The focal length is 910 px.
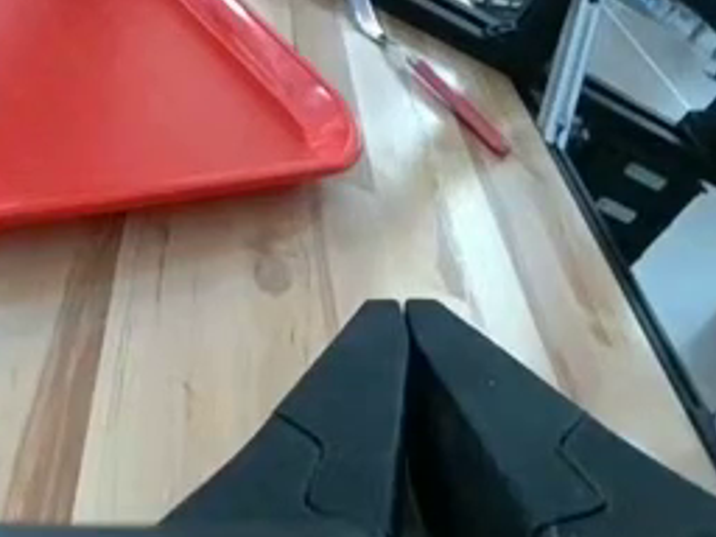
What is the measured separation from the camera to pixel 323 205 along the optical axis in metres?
0.448

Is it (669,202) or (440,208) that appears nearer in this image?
(440,208)

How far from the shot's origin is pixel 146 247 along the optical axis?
0.351 meters

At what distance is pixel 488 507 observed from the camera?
0.074 metres

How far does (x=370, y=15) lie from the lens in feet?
2.285

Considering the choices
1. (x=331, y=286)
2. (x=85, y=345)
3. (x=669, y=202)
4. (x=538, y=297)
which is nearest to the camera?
(x=85, y=345)

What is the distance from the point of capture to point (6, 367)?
273 millimetres

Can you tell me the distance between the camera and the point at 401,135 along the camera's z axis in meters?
0.568

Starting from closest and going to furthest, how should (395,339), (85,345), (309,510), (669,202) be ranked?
(309,510) < (395,339) < (85,345) < (669,202)

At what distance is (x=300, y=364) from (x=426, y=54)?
0.434 meters

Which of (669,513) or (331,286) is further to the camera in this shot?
(331,286)

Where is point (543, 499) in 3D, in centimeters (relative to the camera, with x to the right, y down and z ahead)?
(1.3, 1.6, 6.4)

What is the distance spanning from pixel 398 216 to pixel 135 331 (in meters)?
0.202

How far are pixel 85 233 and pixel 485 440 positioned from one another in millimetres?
287

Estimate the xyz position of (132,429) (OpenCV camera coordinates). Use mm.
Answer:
(-70, 49, 283)

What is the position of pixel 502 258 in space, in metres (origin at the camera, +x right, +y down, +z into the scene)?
(0.081, -0.007, 0.515)

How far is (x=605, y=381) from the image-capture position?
18.73 inches

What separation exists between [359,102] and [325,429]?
511 millimetres

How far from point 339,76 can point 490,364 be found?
515 millimetres

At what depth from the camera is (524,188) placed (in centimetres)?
61.8

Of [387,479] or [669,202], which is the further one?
[669,202]

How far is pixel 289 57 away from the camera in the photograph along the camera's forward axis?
513mm

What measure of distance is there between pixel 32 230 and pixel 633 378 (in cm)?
32.5
